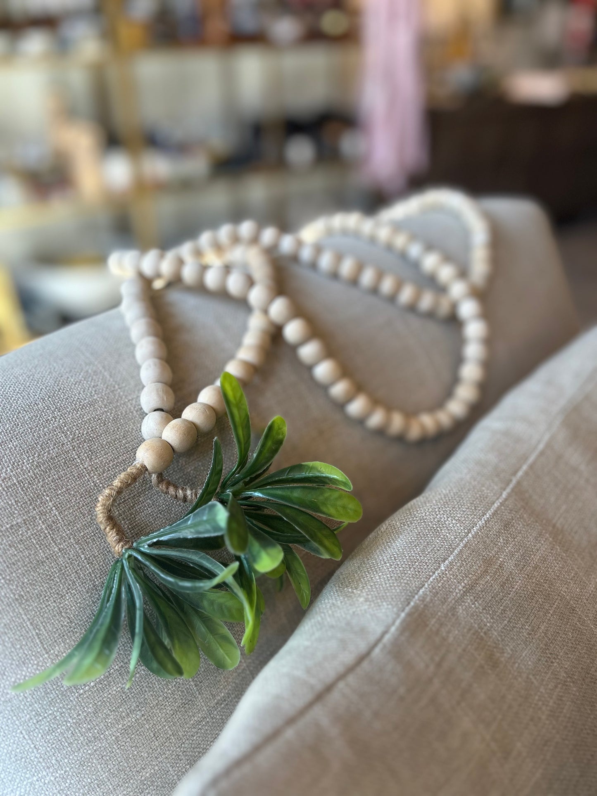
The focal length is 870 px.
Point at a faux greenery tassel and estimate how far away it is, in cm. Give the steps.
Pixel: (199, 576)
Edge pixels: (15, 691), (318, 462)
Size in the image = √((318 - 15)² + (691 - 462)²) = 380 px
Real size ≈ 16.3 cm
Depth = focal length · real size / size in the image = 870 · 16.3 / 380 = 37.3 cm
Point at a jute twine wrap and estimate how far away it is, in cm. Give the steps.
Pixel: (107, 508)
Edge pixels: (114, 554), (131, 464)
Size in the image = √((131 - 114)² + (554 - 464)²) = 92 px
Real size ≈ 4.1 cm
Depth = focal length · real size / size in the image = 870 · 4.1 / 92 = 38.8 cm
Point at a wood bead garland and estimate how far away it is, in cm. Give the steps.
Pixel: (277, 311)
Edge pixels: (134, 340), (484, 286)
Size in the image = √((484 - 134)² + (340 - 286)²) = 354 px
Real size ≈ 21.6 cm
Depth = focal length · real size / size in the image = 870 · 21.6 / 354 = 53.1 cm
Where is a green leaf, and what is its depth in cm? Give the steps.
Pixel: (77, 647)
Edge pixels: (20, 692), (119, 563)
Size in the image = √((119 - 20)² + (692 - 563)²) = 163 px
Real size ≈ 6.3 cm
Depth = focal length · real size / size in the image = 870 · 6.3 / 163 = 33.6 cm
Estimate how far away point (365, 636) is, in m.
0.37
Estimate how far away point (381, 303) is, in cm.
56.7
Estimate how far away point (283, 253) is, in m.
0.56
